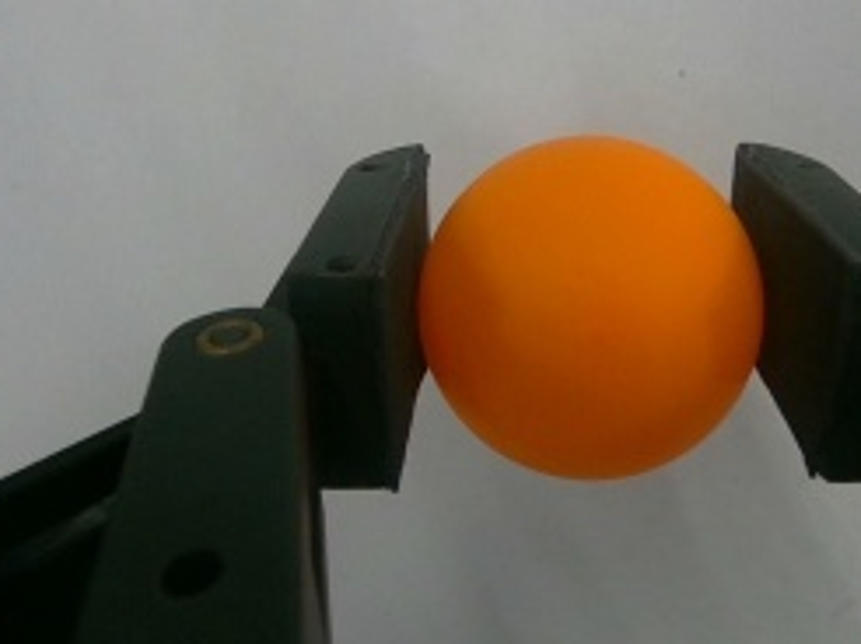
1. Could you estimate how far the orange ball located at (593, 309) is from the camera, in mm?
approximately 87mm
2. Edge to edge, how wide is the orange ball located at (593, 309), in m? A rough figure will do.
approximately 0.04m
